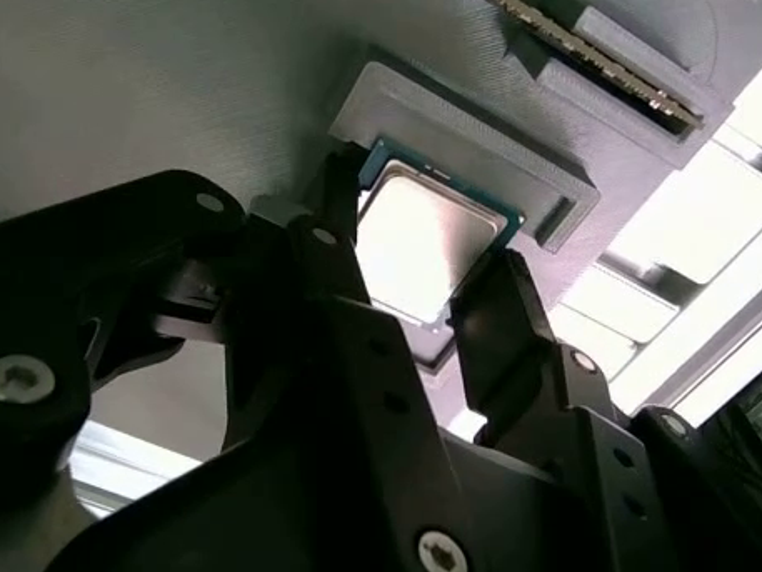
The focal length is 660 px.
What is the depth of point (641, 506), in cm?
8.4
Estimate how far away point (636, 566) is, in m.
0.073
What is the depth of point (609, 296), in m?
0.179
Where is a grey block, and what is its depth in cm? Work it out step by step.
Pixel: (394, 100)
Edges: (350, 90), (585, 215)
Size in the image = √((585 − 350)² + (215 − 90)²) = 266 px
Actual size ≈ 5.8 cm
Distance from the camera = focal length × actual size / size in the image = 660 × 5.8 / 266 = 14.4 cm
